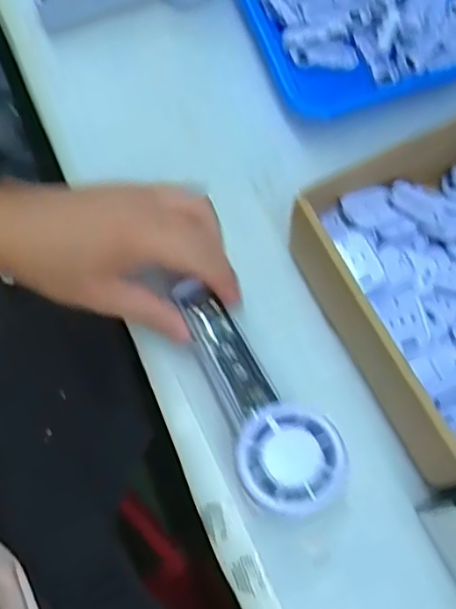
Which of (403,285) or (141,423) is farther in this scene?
(141,423)

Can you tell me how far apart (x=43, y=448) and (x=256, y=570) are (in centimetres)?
22.0

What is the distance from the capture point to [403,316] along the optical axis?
37.4 cm

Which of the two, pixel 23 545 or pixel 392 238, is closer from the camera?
pixel 392 238

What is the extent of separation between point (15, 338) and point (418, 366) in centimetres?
30.1

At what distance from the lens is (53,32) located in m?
0.494

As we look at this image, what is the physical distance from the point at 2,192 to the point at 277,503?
0.230 meters

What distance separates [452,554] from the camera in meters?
0.347

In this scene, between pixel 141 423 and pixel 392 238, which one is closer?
pixel 392 238

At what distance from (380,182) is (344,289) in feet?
0.254

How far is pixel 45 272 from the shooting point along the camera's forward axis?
0.349 meters

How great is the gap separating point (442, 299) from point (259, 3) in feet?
0.960

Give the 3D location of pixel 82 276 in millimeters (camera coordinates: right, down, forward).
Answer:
(-86, -16, 351)

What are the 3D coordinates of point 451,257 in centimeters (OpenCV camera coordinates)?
(14.5, -3.1, 39.5)

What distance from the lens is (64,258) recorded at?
13.48 inches

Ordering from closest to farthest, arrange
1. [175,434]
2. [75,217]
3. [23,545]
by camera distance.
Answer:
1. [75,217]
2. [175,434]
3. [23,545]

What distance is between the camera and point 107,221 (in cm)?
33.8

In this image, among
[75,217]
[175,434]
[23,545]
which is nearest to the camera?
[75,217]

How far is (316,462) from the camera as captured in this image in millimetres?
316

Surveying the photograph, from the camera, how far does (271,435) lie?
1.057 ft

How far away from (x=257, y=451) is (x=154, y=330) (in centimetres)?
10.0

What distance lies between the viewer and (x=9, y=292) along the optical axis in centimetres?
48.9

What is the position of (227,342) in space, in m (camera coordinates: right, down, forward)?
(-0.001, 0.023, 0.361)
